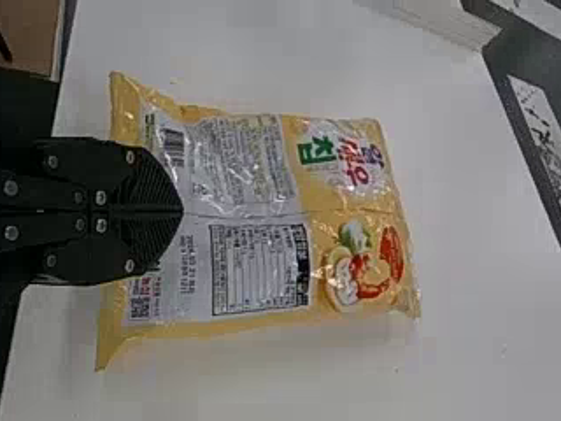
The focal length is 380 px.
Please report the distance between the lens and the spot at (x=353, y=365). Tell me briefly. The spot at (x=353, y=365) is at a depth of 30.1cm.
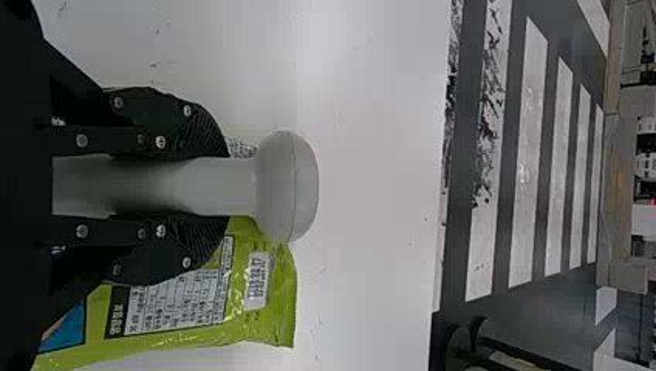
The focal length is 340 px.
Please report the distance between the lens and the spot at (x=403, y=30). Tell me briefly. The spot at (x=403, y=30) is at a depth of 42.1cm.
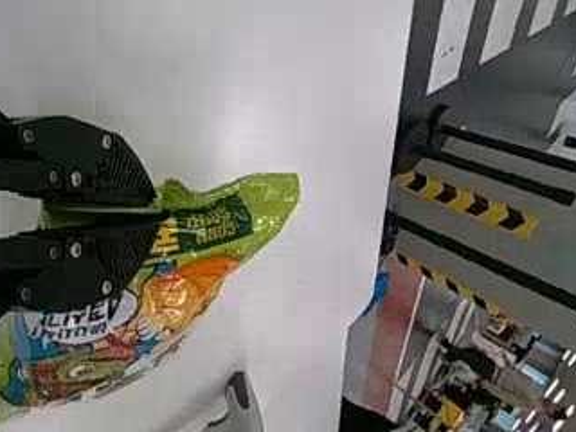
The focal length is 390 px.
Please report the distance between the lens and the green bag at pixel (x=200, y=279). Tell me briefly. The green bag at pixel (x=200, y=279) is at a depth of 23.0cm.
